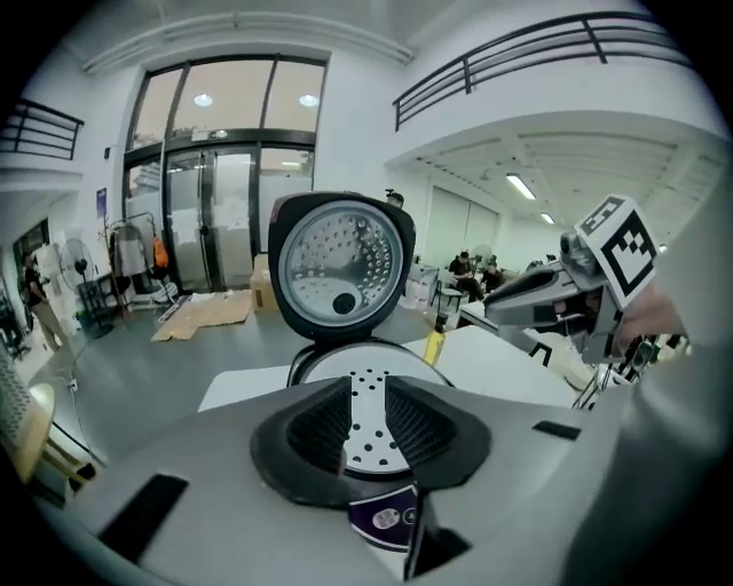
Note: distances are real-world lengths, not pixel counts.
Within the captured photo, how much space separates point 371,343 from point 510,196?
552.6 cm

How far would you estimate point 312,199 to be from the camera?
21.5cm

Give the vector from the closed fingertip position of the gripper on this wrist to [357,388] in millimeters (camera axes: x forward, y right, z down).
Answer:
(181, -26, 122)

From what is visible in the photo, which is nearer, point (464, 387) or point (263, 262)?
point (464, 387)

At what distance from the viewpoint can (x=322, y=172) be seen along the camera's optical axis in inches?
94.71

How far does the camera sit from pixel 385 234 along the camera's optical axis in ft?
0.98

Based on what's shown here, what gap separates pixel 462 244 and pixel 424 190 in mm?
1932

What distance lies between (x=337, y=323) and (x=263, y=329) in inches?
76.62

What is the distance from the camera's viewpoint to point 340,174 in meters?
2.51

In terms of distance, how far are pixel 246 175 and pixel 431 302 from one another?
409.4 centimetres

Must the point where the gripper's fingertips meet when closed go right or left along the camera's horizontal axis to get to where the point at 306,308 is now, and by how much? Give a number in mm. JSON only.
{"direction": "left", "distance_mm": 117}

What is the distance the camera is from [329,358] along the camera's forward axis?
0.980 ft

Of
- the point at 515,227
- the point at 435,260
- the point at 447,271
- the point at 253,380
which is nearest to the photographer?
the point at 253,380

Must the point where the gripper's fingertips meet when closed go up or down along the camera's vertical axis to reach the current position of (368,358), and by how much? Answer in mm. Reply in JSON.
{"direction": "down", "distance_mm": 81}

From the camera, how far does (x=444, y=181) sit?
3305 millimetres

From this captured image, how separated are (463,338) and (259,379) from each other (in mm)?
803

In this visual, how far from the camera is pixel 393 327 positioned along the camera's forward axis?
2220 millimetres

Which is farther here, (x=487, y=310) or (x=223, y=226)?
(x=223, y=226)

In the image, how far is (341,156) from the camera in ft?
7.84

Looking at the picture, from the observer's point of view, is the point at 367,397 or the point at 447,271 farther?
the point at 447,271

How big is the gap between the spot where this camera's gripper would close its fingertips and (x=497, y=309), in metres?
0.14

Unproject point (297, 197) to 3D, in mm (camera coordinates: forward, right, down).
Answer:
(202, -93, -126)

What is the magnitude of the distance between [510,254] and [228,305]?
8037 mm

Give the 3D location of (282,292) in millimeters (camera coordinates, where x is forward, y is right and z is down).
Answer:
(257, -135, 0)

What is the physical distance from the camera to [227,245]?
2.34m

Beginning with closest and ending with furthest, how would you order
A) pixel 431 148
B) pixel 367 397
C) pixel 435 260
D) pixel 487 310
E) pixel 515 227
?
pixel 487 310
pixel 367 397
pixel 431 148
pixel 435 260
pixel 515 227

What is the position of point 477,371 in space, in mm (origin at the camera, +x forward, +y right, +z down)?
(515, 382, 277)
